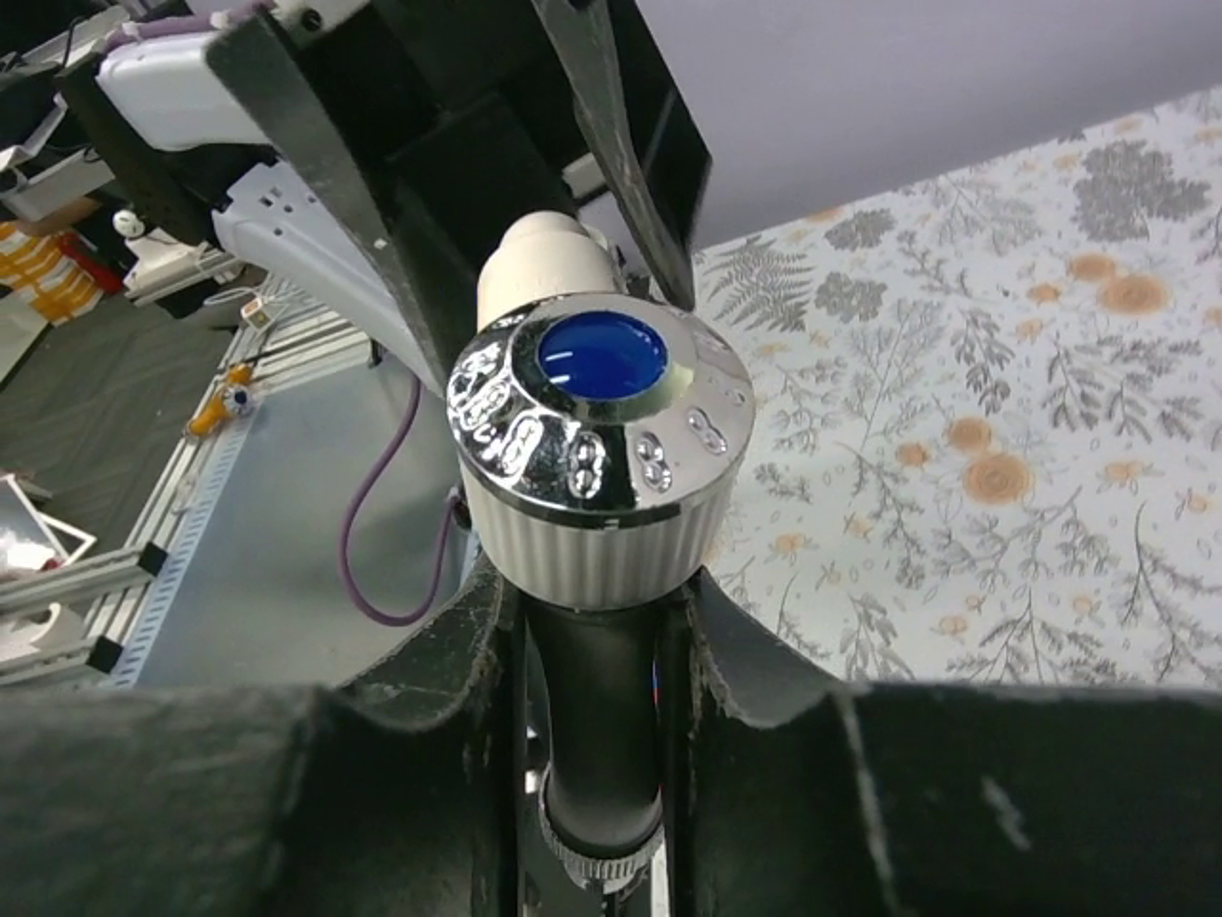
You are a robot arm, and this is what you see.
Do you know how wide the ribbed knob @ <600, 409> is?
about 1.4 in
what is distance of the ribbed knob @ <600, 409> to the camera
about 3.4 in
